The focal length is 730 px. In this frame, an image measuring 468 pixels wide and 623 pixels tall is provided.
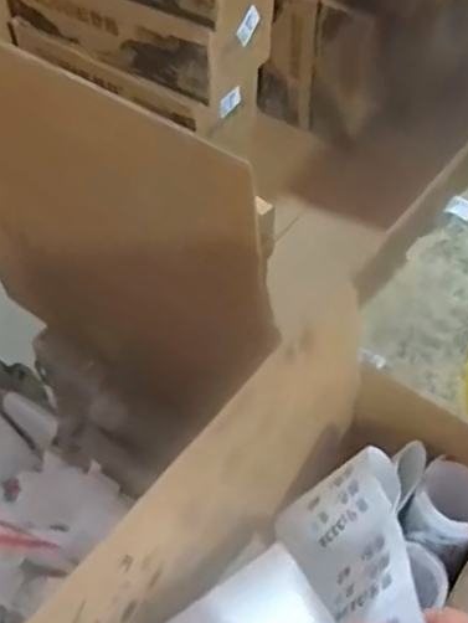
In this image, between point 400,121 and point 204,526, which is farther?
point 400,121

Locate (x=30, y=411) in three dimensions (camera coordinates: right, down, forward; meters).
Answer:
(-0.278, 0.135, 1.041)

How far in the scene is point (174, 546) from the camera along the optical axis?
1.405 ft

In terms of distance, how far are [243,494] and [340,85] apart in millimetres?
1115

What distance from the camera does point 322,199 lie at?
1.616 meters

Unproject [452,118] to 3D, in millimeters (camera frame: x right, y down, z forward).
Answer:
(442, -390, 1410)

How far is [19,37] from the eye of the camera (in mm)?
1011

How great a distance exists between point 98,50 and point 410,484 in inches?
25.74

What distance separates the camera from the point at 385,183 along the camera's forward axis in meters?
1.538

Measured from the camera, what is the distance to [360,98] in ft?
4.649

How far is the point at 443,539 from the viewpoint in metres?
0.493

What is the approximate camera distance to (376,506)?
46.6cm

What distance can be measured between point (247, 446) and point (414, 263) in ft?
1.364

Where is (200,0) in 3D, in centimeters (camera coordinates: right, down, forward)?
(-3.5, -32.9, 74.7)

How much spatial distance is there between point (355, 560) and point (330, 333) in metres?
0.147

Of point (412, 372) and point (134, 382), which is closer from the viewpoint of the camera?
point (412, 372)

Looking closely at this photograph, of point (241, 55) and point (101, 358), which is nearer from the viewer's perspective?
point (241, 55)

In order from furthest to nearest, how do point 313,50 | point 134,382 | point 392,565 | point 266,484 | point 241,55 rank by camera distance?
1. point 313,50
2. point 134,382
3. point 241,55
4. point 266,484
5. point 392,565

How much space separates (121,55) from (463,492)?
65.9 cm

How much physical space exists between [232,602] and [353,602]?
7.5 cm

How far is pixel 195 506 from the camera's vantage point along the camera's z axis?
1.404 feet

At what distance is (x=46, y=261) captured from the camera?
3.358 ft

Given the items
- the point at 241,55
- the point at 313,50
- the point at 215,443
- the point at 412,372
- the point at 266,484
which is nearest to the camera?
the point at 215,443
